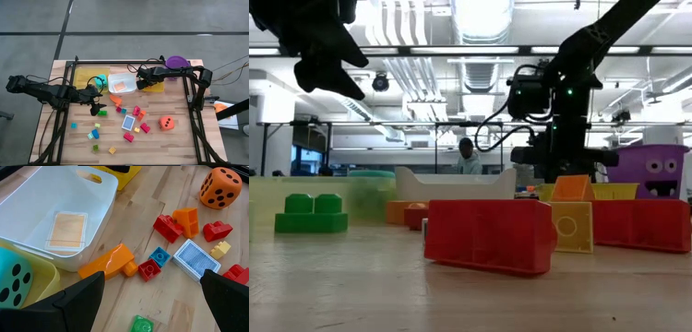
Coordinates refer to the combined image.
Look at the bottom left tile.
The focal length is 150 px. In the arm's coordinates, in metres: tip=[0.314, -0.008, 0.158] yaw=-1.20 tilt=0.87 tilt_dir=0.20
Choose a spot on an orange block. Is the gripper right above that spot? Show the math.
Orange block: at (108, 262)
Where the gripper would land: (125, 308)
Gap right in the image ≈ -0.037 m
Gap up in the image ≈ 0.072 m
Image right, in the arm's axes = (cos(yaw), sin(yaw)) = (cos(-1.20), sin(-1.20)) = (0.362, -0.932)
Image up, in the arm's axes = (-sin(yaw), cos(yaw)) = (0.932, 0.362)
Move = gap right * image right + gap up * image up = -0.037 * (0.362, -0.932) + 0.072 * (0.932, 0.362) = (0.054, 0.061) m
New position = tip + move = (0.314, -0.008) + (0.054, 0.061) = (0.368, 0.053) m
Distance to move = sqrt(0.054^2 + 0.061^2) = 0.081 m
Lined up (within 0.02 m)? 0.081 >= 0.02, so no
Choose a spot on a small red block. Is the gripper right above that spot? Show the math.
Small red block: at (149, 269)
Where the gripper would land: (125, 308)
Gap right in the image ≈ 0.041 m
Gap up in the image ≈ 0.071 m
Image right, in the arm's axes = (cos(yaw), sin(yaw)) = (cos(-1.20), sin(-1.20)) = (0.362, -0.932)
Image up, in the arm's axes = (-sin(yaw), cos(yaw)) = (0.932, 0.362)
Move = gap right * image right + gap up * image up = 0.041 * (0.362, -0.932) + 0.071 * (0.932, 0.362) = (0.081, -0.013) m
New position = tip + move = (0.314, -0.008) + (0.081, -0.013) = (0.395, -0.021) m
Distance to move = sqrt(0.081^2 + (-0.013)^2) = 0.082 m
Lined up (within 0.02 m)? 0.082 >= 0.02, so no
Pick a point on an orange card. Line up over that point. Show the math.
Orange card: at (66, 230)
Where the gripper would land: (125, 308)
Gap right in the image ≈ -0.121 m
Gap up in the image ≈ 0.132 m
Image right, in the arm's axes = (cos(yaw), sin(yaw)) = (cos(-1.20), sin(-1.20)) = (0.362, -0.932)
Image up, in the arm's axes = (-sin(yaw), cos(yaw)) = (0.932, 0.362)
Move = gap right * image right + gap up * image up = -0.121 * (0.362, -0.932) + 0.132 * (0.932, 0.362) = (0.079, 0.161) m
New position = tip + move = (0.314, -0.008) + (0.079, 0.161) = (0.393, 0.153) m
Distance to move = sqrt(0.079^2 + 0.161^2) = 0.179 m
Lined up before moving (within 0.02 m)? 0.179 >= 0.02, so no
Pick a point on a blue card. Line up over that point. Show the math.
Blue card: at (196, 259)
Where the gripper would land: (125, 308)
Gap right in the image ≈ 0.144 m
Gap up in the image ≈ 0.100 m
Image right, in the arm's axes = (cos(yaw), sin(yaw)) = (cos(-1.20), sin(-1.20)) = (0.362, -0.932)
Image up, in the arm's axes = (-sin(yaw), cos(yaw)) = (0.932, 0.362)
Move = gap right * image right + gap up * image up = 0.144 * (0.362, -0.932) + 0.100 * (0.932, 0.362) = (0.145, -0.098) m
New position = tip + move = (0.314, -0.008) + (0.145, -0.098) = (0.459, -0.106) m
Distance to move = sqrt(0.145^2 + (-0.098)^2) = 0.175 m
Lined up before moving (within 0.02 m)? 0.175 >= 0.02, so no
